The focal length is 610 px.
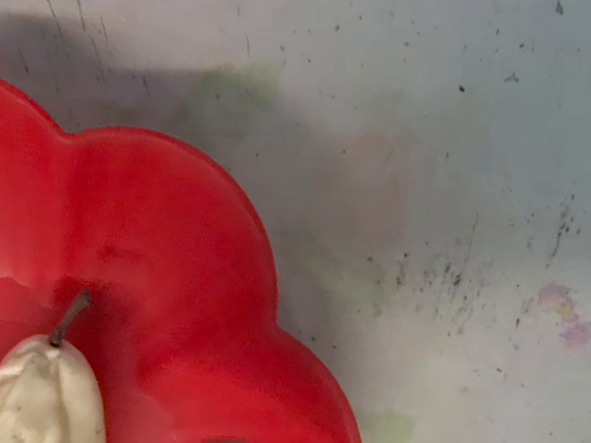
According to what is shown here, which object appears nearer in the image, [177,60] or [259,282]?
[259,282]

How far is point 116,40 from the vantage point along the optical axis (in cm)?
24.7

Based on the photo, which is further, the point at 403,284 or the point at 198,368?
the point at 403,284

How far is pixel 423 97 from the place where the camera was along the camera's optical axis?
0.268 metres

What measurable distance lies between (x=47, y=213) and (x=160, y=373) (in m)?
0.071

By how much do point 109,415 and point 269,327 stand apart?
3.22 inches

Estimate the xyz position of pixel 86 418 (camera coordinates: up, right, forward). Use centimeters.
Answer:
(-6.0, -6.8, 18.6)

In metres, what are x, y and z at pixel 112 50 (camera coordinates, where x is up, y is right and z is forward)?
(0.063, -0.074, 0.247)

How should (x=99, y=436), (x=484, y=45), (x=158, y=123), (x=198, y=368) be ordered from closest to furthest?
(x=99, y=436) → (x=198, y=368) → (x=158, y=123) → (x=484, y=45)

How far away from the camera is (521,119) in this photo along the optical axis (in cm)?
27.5

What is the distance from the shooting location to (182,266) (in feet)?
0.697

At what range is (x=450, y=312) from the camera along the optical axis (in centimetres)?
26.0

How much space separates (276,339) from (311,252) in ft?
0.201

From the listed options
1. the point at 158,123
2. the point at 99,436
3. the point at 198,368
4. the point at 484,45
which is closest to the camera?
the point at 99,436

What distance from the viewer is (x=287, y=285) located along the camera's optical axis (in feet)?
0.816

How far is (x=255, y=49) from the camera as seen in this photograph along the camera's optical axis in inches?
10.14

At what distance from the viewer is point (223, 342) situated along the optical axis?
211 millimetres

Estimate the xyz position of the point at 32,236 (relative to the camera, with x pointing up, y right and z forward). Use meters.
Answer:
(-0.006, -0.099, 0.218)

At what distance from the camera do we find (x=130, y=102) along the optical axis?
24.6 centimetres

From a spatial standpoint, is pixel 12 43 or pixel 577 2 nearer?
pixel 12 43

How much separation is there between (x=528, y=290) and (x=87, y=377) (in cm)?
17.8

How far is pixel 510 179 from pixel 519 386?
0.255 ft

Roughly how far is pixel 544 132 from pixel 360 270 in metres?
0.091
